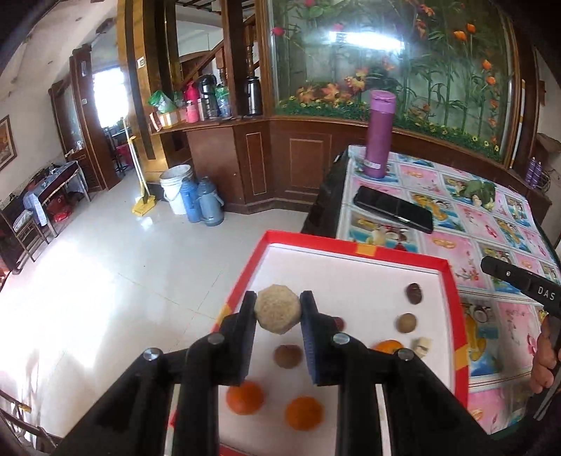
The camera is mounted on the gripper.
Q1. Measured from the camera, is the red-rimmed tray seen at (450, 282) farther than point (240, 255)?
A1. no

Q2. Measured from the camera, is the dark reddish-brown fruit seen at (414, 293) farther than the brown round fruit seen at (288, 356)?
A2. yes

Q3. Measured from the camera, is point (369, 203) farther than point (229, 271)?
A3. no

